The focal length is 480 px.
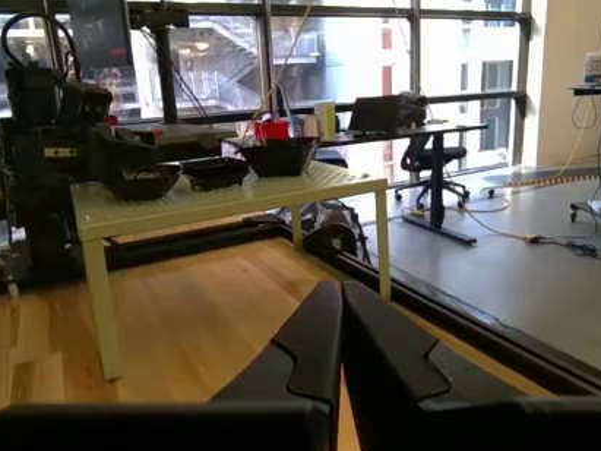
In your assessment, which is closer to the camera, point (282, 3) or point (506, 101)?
point (282, 3)

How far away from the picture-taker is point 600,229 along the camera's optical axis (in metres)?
3.382

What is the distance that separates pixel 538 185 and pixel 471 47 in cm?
145.4

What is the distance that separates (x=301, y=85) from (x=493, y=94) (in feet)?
6.408

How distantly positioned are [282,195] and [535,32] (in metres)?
4.856

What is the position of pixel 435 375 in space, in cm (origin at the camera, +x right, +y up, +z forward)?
(1.8, -2.0, 6.3)

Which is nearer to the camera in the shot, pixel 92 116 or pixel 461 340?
pixel 461 340

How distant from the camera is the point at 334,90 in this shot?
3.919 metres

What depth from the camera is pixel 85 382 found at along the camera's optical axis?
1.455ft

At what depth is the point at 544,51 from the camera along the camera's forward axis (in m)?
4.355

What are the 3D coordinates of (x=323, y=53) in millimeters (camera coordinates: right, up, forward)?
(190, 1394, 3812)

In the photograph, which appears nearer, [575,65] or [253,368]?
[253,368]

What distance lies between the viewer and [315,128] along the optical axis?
2.628m

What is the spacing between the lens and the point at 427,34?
13.562 ft

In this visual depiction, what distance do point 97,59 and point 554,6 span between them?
442.9cm

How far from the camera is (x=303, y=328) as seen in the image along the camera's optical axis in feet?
0.261

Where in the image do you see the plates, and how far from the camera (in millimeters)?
[211,173], 536 millimeters

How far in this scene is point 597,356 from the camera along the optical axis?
6.307 feet
